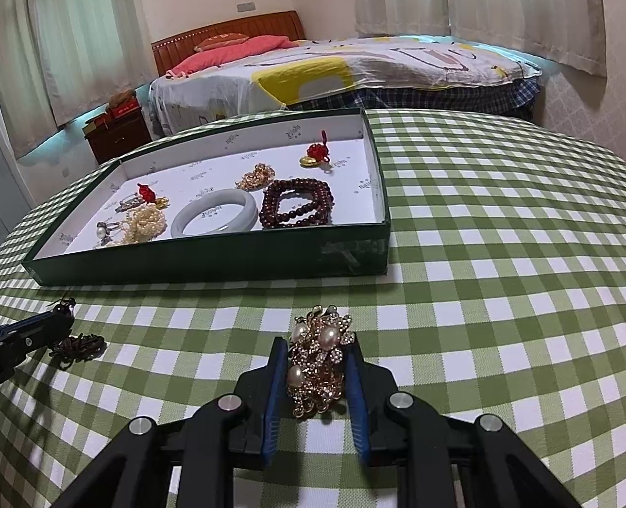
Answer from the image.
From where the camera is, is the surface at (527, 184) the more distant one compared to the surface at (222, 49)?
No
In three-dimensional space, how far apart are the surface at (222, 167) and the surface at (527, 184)?
Around 31 centimetres.
Check whether the surface at (222, 167) lies at a greater depth than the surface at (260, 241).
Yes
Who is nearer to the camera, the surface at (248, 433) or the surface at (146, 131)?
Should be the surface at (248, 433).
distance from camera to the surface at (236, 401)?
It's roughly 7 centimetres from the lens.
